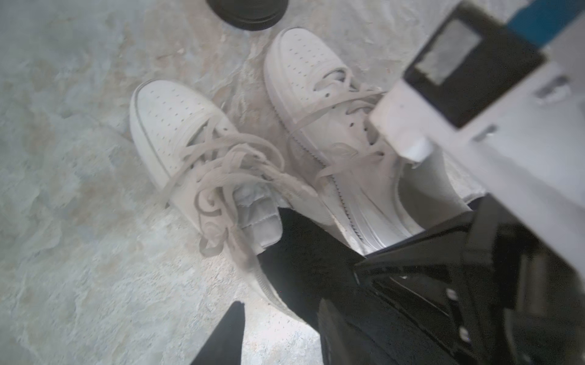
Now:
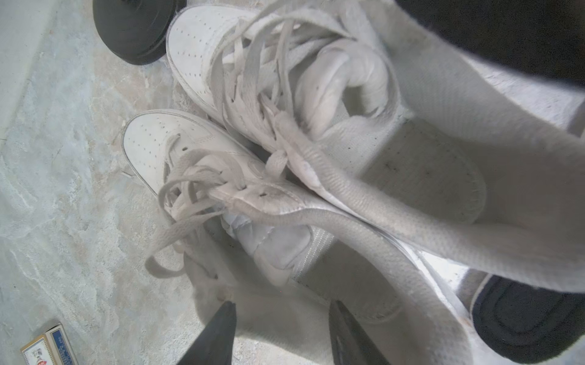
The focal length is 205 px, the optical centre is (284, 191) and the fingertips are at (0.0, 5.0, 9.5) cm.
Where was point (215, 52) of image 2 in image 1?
[330, 73]
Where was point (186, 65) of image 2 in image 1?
[294, 61]
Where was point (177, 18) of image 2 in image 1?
[295, 27]
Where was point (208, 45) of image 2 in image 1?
[321, 64]
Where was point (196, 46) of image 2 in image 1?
[309, 57]
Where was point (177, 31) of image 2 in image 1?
[295, 36]
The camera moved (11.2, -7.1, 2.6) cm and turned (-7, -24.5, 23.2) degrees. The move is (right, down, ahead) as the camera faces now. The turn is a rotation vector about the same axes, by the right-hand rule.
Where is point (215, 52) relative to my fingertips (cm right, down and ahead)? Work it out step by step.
In image 1: (330, 73)
Lens distortion: small
Corrected for the turn = (330, 73) rotated by (7, 24.5, -23.2) degrees = (370, -18)
Parallax in x = 370 - 215 = 155 px
Pixels from centre = 370 - 284 = 86 px
Depth = (focal length * move right - pixels from centre * move ahead) / parallax = (205 * 11.2 - 86 * 2.6) / 155 = (2296 - 223.6) / 155 = 2072.4 / 155 = 13.4 cm
Right of the camera: about -4.5 cm
Down from the camera: about -8.6 cm
Offset = (right, down, depth) - fingertips = (-4.5, -8.6, 13.4) - (0.0, 5.0, 9.5) = (-4.5, -13.6, 3.9) cm
Between the fingers? no
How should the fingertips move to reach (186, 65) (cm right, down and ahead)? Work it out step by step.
In image 1: (294, 61)
Lens distortion: small
Corrected for the turn = (294, 61) rotated by (7, 24.5, -23.2) degrees = (322, 2)
Parallax in x = 322 - 186 = 136 px
Pixels from centre = 322 - 284 = 38 px
Depth = (focal length * move right - pixels from centre * move ahead) / parallax = (205 * 11.2 - 38 * 2.6) / 136 = (2296 - 98.8) / 136 = 2197.2 / 136 = 16.2 cm
Right of the camera: about -7.7 cm
Down from the camera: about -9.4 cm
Offset = (right, down, depth) - fingertips = (-7.7, -9.4, 16.2) - (0.0, 5.0, 9.5) = (-7.7, -14.4, 6.7) cm
Between the fingers? no
